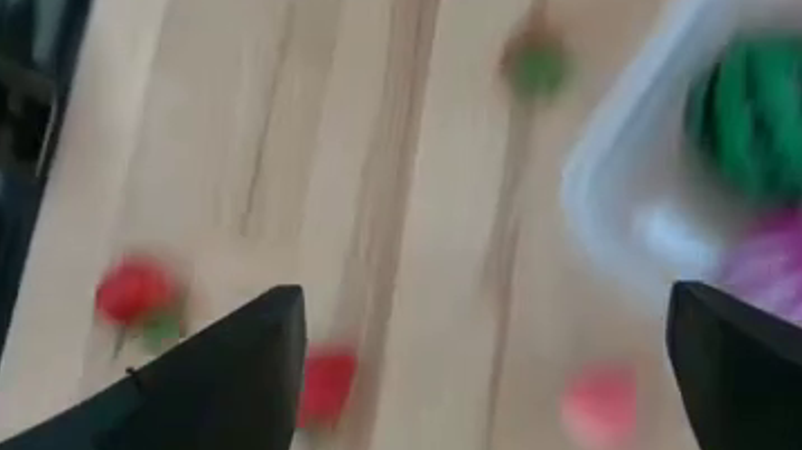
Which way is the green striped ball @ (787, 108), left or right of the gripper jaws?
Right
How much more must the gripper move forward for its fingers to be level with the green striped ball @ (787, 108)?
0.120 meters
